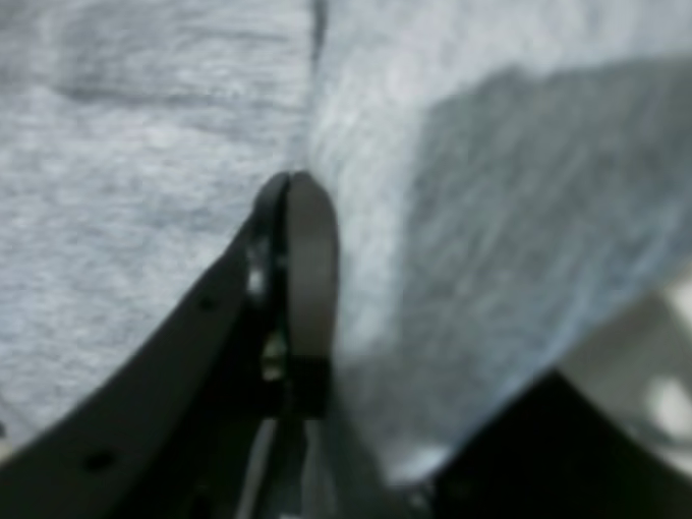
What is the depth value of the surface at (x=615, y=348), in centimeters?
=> Somewhere near 10.1 cm.
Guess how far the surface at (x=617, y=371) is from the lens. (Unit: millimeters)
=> The camera is 103 mm from the surface at (x=617, y=371).
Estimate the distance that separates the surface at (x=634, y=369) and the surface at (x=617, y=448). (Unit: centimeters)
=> roughly 4.8 cm
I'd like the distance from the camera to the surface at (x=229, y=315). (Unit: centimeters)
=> Close to 8.0 cm.
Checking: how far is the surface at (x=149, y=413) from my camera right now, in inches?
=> 2.4 in from the camera.
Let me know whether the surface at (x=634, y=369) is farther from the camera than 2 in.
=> yes
